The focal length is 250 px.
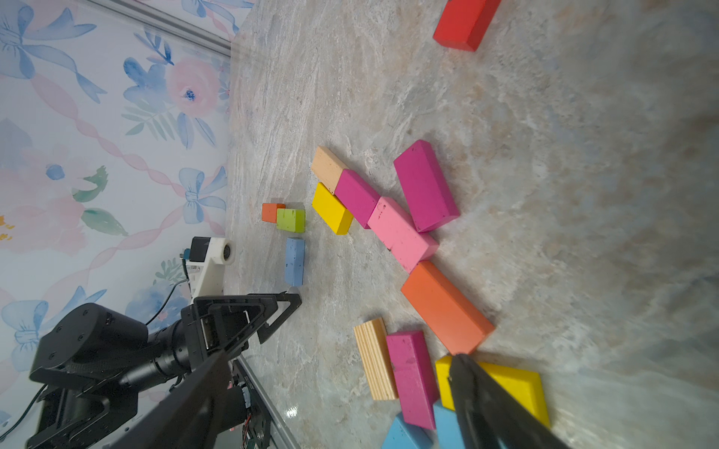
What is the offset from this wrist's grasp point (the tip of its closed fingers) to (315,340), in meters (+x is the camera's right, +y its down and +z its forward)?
(-0.038, 0.090, 0.233)

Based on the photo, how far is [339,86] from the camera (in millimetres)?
300

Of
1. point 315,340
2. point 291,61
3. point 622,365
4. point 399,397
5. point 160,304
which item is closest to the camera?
point 622,365

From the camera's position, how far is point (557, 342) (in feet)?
0.454

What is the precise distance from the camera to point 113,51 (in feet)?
1.907

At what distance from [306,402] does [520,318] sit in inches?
11.81

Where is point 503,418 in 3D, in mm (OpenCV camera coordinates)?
(41, 46, 64)

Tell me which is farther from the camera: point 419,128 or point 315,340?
point 315,340

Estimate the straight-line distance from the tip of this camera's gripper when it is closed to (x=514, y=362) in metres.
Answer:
0.122

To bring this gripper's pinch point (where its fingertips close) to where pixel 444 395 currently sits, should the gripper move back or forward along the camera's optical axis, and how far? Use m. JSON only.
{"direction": "forward", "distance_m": 0.079}

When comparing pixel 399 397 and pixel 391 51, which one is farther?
pixel 391 51

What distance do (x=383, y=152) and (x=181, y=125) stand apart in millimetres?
657

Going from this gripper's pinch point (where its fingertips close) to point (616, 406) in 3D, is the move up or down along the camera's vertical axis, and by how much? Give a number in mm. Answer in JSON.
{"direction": "down", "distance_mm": 32}

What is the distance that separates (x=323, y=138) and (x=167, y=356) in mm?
297

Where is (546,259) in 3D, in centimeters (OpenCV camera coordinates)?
(11.6, 1.9, 14.3)

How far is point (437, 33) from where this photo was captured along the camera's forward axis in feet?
0.599

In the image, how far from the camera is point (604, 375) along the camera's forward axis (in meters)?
0.125

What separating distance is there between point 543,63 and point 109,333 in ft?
1.319

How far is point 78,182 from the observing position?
0.556 meters

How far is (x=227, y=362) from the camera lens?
0.312ft

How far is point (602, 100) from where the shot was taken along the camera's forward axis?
0.129 metres

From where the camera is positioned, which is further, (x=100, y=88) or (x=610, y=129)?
(x=100, y=88)

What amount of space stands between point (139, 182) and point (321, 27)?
573 millimetres

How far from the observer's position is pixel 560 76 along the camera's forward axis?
0.142 m

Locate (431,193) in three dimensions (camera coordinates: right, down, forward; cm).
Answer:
(6.4, -2.1, 18.4)

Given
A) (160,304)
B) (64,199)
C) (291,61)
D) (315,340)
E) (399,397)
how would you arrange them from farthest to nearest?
(160,304) → (64,199) → (291,61) → (315,340) → (399,397)

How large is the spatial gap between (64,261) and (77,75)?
1.250 ft
